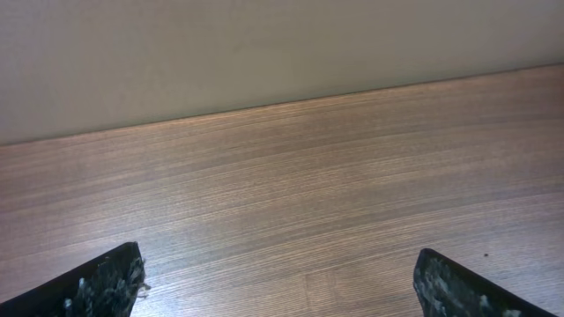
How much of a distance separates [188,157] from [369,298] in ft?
1.093

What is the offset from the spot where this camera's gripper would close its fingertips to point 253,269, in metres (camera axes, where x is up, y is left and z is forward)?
(-0.112, 0.037, 0.281)

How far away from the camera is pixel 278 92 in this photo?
0.501m

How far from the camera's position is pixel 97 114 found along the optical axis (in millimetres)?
469

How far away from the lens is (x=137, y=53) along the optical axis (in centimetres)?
38.5

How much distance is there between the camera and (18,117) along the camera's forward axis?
1.451 ft

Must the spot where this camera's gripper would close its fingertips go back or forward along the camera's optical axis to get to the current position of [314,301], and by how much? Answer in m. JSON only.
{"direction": "forward", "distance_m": 0.261}

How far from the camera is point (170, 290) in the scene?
366 mm

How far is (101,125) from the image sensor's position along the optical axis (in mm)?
492

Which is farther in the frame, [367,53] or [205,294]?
[367,53]

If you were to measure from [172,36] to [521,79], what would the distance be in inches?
24.00

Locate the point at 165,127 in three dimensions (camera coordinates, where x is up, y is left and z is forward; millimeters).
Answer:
(55, 201, 490)

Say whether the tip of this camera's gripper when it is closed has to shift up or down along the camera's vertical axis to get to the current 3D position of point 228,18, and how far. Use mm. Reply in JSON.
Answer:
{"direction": "up", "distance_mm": 214}

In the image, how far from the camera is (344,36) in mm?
421

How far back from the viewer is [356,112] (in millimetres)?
497

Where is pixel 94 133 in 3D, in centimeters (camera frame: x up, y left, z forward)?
(4.4, 32.2, 48.7)

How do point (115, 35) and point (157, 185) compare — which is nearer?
point (115, 35)

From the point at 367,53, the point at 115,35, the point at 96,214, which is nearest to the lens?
the point at 115,35

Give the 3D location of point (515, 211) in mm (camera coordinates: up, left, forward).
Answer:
(-76, -335, 407)

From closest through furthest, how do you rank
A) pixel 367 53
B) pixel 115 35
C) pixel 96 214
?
pixel 115 35 → pixel 96 214 → pixel 367 53

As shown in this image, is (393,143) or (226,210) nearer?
(226,210)

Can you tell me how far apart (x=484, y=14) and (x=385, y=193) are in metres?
0.310

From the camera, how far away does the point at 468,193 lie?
42.2 cm

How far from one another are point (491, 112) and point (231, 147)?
452mm

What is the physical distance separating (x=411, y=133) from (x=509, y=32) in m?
0.233

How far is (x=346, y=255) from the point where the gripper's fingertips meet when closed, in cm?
31.6

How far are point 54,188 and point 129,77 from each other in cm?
21.1
